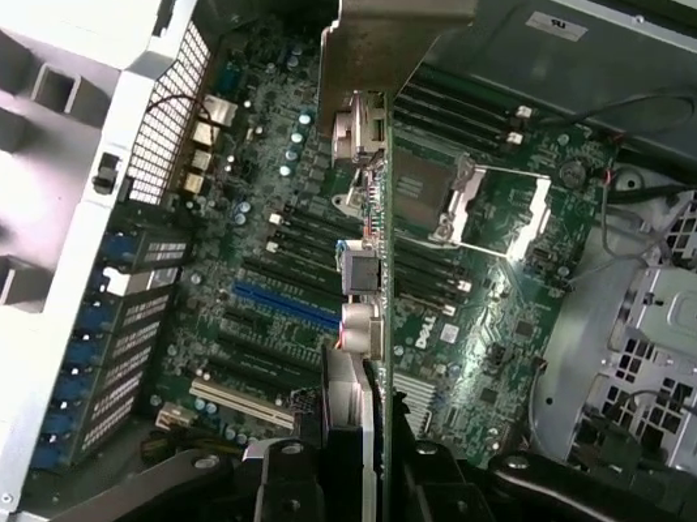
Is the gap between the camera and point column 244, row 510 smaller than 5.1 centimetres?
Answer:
Nope
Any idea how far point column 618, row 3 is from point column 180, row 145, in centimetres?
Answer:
Somewhere around 26.7 centimetres.
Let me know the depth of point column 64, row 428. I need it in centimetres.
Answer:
That's 27.6 centimetres.
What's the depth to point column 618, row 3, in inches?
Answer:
Depth: 9.9 inches.
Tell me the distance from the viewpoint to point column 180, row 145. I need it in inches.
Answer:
It's about 13.7 inches away.
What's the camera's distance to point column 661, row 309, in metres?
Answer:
Somewhere near 0.325 metres.
